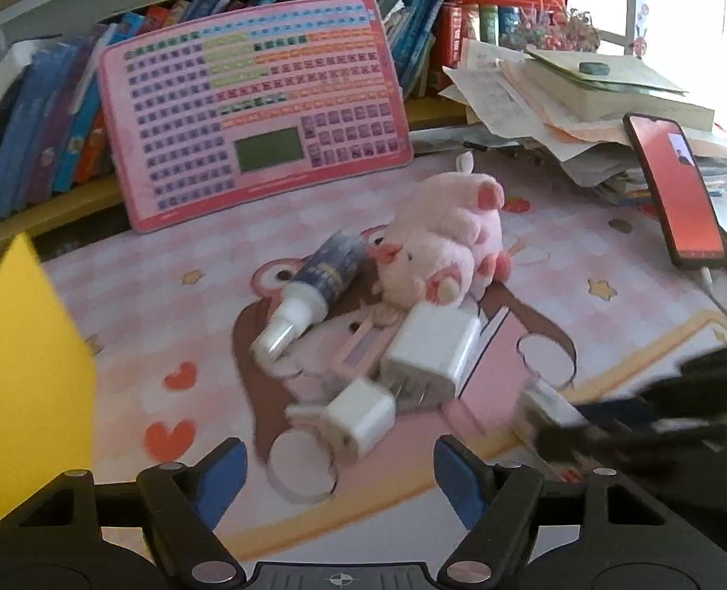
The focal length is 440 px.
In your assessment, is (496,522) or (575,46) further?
(575,46)

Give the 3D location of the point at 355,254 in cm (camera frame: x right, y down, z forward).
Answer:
(-0.5, -2.9, 30.5)

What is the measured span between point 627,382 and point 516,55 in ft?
1.53

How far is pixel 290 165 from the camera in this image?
17.35 inches

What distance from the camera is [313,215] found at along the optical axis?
1.333ft

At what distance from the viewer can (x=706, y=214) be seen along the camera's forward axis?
31.1 centimetres

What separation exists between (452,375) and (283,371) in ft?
0.34

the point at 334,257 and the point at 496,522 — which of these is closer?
the point at 496,522

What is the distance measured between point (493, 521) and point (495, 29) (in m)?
0.71

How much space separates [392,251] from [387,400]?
98 mm

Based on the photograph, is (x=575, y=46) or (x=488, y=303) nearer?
(x=488, y=303)

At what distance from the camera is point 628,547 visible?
2.18 inches

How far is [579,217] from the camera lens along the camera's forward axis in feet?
1.26

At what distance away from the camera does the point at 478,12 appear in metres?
0.55

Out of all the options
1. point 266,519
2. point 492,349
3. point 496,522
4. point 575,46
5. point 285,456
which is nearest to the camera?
point 496,522

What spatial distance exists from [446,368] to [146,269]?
0.933 feet

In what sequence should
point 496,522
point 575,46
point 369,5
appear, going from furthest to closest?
point 575,46
point 369,5
point 496,522

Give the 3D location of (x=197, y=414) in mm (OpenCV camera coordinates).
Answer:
(-97, 69, 236)

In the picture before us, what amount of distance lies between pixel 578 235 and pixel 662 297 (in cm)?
9.9

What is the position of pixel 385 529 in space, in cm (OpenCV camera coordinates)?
(1.1, 10.8, 18.1)

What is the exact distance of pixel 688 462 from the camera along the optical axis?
8.9 cm

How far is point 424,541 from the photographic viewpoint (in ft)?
0.57

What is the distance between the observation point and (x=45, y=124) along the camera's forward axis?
38.7 centimetres
